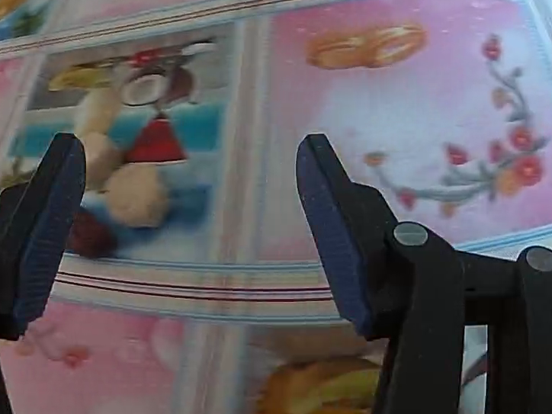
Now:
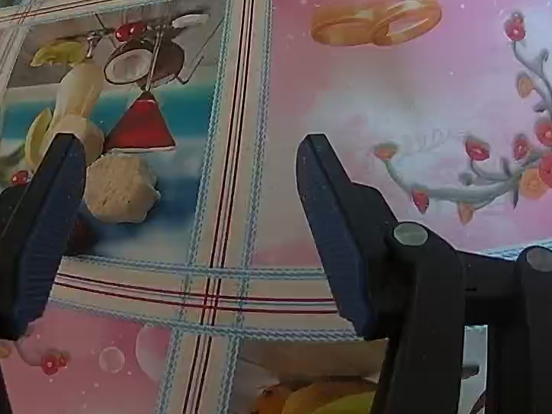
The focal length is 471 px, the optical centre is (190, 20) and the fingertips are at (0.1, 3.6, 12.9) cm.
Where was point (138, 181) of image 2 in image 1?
[155, 191]
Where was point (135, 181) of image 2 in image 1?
[151, 190]
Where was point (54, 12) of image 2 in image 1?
[71, 41]
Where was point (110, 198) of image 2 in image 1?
[128, 206]
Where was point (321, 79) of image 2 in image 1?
[317, 98]
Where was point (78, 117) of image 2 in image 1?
[97, 135]
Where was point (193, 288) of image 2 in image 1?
[206, 283]
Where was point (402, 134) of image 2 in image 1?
[389, 144]
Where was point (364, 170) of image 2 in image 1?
[359, 174]
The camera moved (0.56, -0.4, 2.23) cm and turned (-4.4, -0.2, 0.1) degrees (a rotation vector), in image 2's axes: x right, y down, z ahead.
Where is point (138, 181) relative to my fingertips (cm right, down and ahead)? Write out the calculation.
Same point in image 1: (155, 191)
Lens distortion: small
With the camera's turn undone = (155, 191) rotated by (4.4, 0.2, -0.1) degrees = (158, 151)
Shift in y = 151 - 181 = -30 px
Pixels from centre = 151 - 20 = 131 px
Depth = (focal length * move down - pixels from centre * move ahead) / shift = (471 * (-0.4) - 131 * 2.23) / (-30) = (-188.4 - 292.13) / (-30) = -480.53 / (-30) = 16.0 cm
Right of the camera ~ -1.8 cm
Down from the camera ~ 5.7 cm
From the fingertips = (right, down, depth) - fingertips = (-1.8, 5.7, 16.0) - (0.1, 3.6, 12.9) = (-1.9, 2.1, 3.1) cm
Would the fingertips close on that exact spot? no
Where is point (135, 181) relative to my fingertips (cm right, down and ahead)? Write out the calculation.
Same point in image 1: (151, 190)
Lens distortion: small
With the camera's turn undone = (151, 190) rotated by (4.4, 0.2, -0.1) degrees = (154, 150)
Shift in y = 150 - 181 = -31 px
Pixels from centre = 150 - 20 = 130 px
Depth = (focal length * move down - pixels from centre * move ahead) / shift = (471 * (-0.4) - 130 * 2.23) / (-31) = (-188.4 - 289.9) / (-31) = -478.3 / (-31) = 15.4 cm
Right of the camera ~ -1.9 cm
Down from the camera ~ 5.5 cm
From the fingertips = (right, down, depth) - fingertips = (-1.9, 5.5, 15.4) - (0.1, 3.6, 12.9) = (-2.0, 1.9, 2.5) cm
Would the fingertips close on that exact spot? no
